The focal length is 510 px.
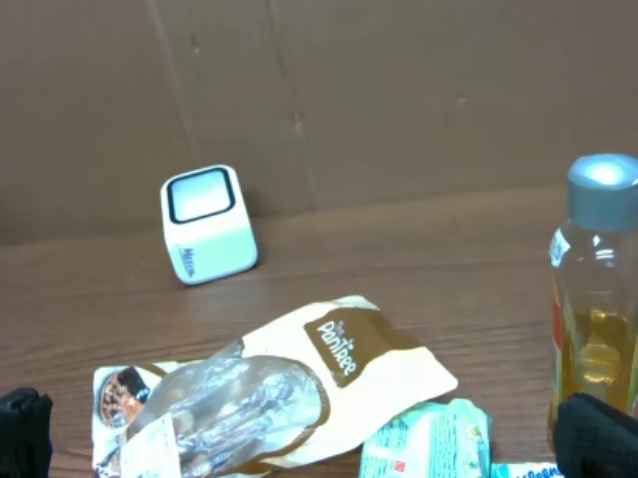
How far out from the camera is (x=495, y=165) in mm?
586

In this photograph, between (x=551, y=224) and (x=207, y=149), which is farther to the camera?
(x=207, y=149)

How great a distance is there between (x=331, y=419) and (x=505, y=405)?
11.1 cm

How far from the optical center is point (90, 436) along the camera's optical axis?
1.203 ft

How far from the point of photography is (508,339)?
0.371m

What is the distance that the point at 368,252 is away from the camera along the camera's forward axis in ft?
1.737

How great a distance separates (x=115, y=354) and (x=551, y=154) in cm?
50.3

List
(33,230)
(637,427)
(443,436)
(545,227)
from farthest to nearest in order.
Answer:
(33,230)
(545,227)
(443,436)
(637,427)

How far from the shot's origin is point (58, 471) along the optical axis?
342 millimetres

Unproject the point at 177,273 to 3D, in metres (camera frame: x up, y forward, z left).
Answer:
(-0.037, 0.531, 0.149)

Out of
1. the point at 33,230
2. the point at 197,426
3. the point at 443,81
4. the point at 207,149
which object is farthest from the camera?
the point at 33,230

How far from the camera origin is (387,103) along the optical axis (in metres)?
0.575

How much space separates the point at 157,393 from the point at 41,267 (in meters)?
0.417

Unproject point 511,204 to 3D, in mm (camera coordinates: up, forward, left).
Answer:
(39, 562, -215)

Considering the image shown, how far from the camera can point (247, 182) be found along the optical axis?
66.1cm

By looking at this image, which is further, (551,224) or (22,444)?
(551,224)

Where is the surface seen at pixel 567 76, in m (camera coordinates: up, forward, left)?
(0.171, 0.525, -0.261)

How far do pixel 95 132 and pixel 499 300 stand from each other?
1.809 feet

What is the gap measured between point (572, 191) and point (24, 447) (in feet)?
0.721

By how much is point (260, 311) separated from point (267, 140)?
0.245 meters

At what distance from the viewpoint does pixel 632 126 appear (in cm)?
53.7

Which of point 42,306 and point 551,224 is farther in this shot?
point 42,306

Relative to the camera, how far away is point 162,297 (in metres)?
0.532
